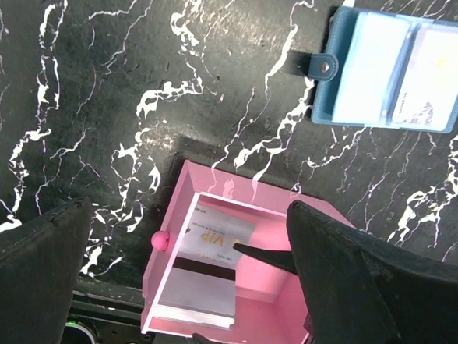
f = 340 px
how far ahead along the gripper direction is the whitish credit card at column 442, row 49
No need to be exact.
8 inches
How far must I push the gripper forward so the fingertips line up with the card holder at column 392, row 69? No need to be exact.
7 inches
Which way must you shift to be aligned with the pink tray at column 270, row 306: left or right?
Right
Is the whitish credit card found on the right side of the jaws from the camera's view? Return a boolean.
True
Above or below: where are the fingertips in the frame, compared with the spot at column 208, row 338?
Above
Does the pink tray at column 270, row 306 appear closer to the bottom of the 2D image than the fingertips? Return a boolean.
True
